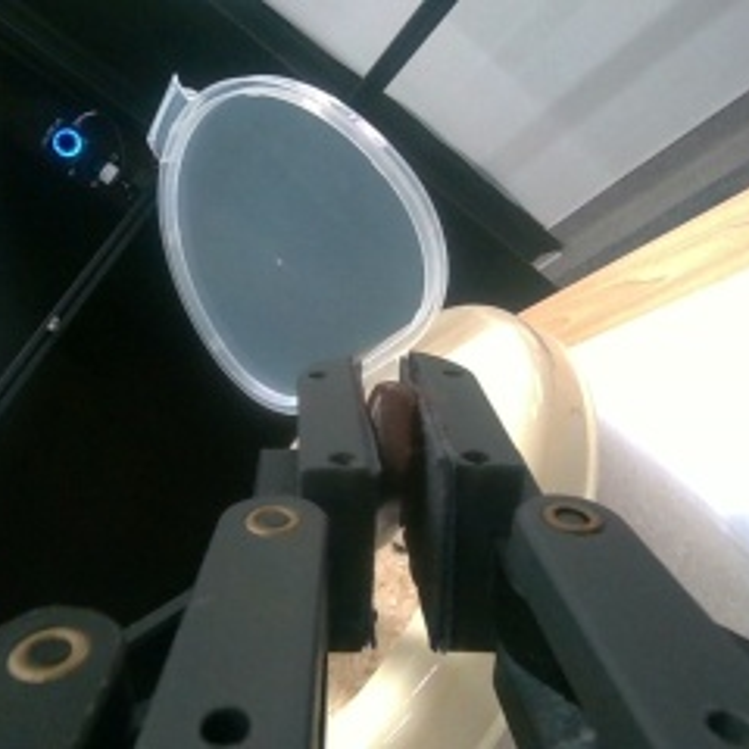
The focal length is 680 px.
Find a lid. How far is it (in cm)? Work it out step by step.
Location: (301, 226)
Endpoints: (217, 85), (367, 366)
Size in pixels = √((367 − 217)² + (366 − 85)²) = 319 px
Actual size ≈ 12.2 cm
Distance = focal length × actual size ÷ size in pixels = 680 × 12.2 ÷ 319 = 26.0 cm
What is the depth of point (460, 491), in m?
0.08
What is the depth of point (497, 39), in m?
1.74
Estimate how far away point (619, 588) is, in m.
0.06
